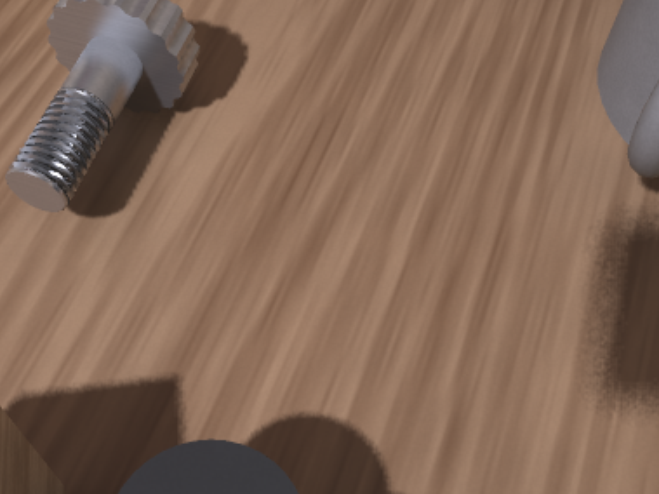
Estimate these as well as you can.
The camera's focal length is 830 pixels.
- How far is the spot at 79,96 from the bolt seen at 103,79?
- 0.8 cm
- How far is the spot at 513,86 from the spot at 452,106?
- 2.0 cm
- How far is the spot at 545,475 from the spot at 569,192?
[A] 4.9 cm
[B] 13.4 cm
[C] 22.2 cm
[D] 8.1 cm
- [D] 8.1 cm
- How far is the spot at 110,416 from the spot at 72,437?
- 0.9 cm
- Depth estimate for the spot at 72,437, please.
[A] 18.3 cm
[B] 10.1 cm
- [A] 18.3 cm
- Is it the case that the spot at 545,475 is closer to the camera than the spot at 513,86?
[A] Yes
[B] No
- [A] Yes
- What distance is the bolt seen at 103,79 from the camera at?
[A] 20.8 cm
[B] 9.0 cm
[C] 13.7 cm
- [A] 20.8 cm
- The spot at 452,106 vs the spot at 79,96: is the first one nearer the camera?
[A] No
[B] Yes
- [A] No
